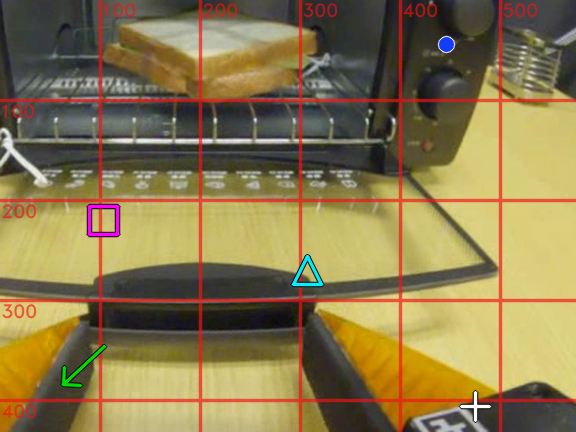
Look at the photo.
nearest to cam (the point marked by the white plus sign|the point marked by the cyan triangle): The point marked by the white plus sign
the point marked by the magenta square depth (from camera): 24.4cm
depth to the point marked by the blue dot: 24.4cm
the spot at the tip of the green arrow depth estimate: 10.7cm
